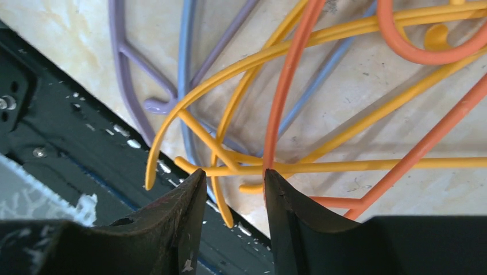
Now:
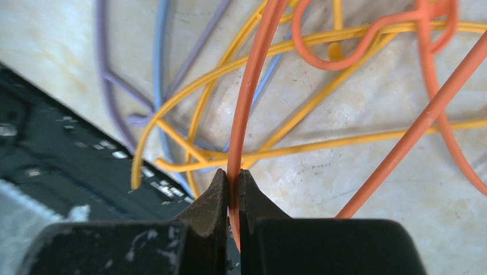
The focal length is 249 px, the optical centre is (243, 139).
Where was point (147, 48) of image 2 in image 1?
[174, 15]
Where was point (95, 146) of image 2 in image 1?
[107, 130]
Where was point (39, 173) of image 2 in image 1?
[45, 154]
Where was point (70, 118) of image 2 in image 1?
[77, 95]
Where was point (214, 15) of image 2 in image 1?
out of view
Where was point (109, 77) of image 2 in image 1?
[123, 49]
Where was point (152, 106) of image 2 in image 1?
[175, 91]
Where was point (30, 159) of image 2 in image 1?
[35, 138]
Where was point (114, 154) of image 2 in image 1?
[128, 142]
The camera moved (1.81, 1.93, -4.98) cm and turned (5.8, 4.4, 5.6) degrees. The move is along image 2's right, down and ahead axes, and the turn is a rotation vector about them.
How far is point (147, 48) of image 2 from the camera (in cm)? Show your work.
Match in image 1: (174, 15)
Lens distortion: small
With the camera's turn undone = (174, 15) rotated by (-5.8, -4.4, -5.6) degrees = (146, 50)
Shift in y = 50 − 48 = 2 px, too small to triangulate
Depth by eye ≈ 22.5 cm
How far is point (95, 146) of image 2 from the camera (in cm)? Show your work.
Match in image 1: (107, 130)
Lens distortion: small
With the camera's turn undone = (107, 130) rotated by (-5.8, -4.4, -5.6) degrees = (81, 170)
Shift in y = 170 − 146 = 24 px
Pixels from centre = 170 − 139 = 31 px
Depth = (focal length × move down − pixels from centre × move ahead) / shift = (249 × 1.93 − 31 × (-4.98)) / 24 = (480.57 − (-154.38)) / 24 = 634.95 / 24 = 26.5 cm
